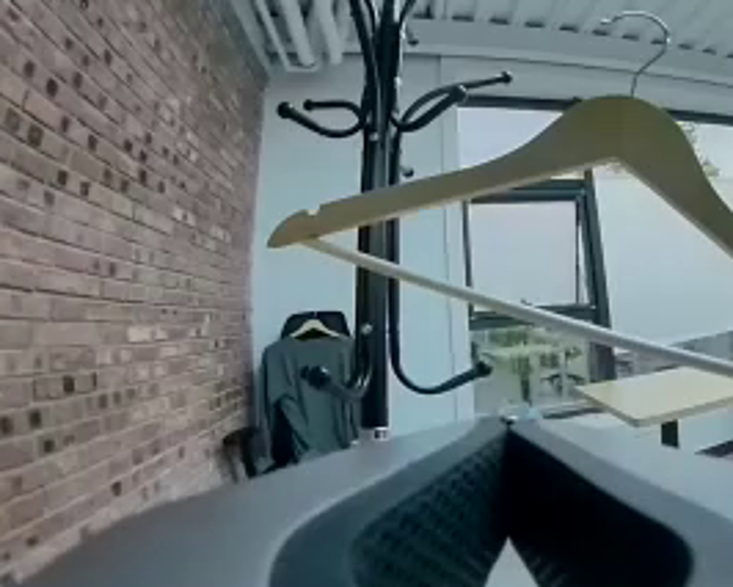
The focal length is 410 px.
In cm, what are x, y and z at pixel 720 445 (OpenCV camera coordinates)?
(217.6, 110.7, 202.2)

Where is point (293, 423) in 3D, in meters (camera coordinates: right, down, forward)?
(-0.346, 0.594, 1.993)

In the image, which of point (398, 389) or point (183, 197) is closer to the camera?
point (183, 197)

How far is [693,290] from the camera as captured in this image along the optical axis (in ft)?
7.519

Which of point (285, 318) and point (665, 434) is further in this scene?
point (285, 318)

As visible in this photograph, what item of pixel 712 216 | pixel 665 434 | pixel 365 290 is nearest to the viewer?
pixel 712 216

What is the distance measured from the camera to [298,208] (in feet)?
7.519

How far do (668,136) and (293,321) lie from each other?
6.638ft

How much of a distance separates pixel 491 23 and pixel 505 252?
4.737ft

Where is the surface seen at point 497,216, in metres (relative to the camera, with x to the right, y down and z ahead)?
(0.794, -0.473, 2.454)

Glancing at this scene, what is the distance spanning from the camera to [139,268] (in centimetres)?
129.8

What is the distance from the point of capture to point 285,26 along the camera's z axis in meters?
1.904

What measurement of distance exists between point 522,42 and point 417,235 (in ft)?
4.452

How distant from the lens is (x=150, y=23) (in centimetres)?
115.4

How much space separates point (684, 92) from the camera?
2106 millimetres

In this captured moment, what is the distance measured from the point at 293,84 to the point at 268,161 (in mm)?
490

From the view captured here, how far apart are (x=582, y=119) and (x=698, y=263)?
9.874 ft

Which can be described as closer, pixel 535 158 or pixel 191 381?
pixel 535 158

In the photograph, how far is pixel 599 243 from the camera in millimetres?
2362

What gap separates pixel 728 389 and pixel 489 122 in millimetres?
2072

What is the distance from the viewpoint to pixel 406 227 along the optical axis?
223.9 centimetres

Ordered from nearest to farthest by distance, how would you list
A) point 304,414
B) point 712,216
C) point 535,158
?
point 712,216 < point 535,158 < point 304,414

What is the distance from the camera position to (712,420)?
2053 millimetres
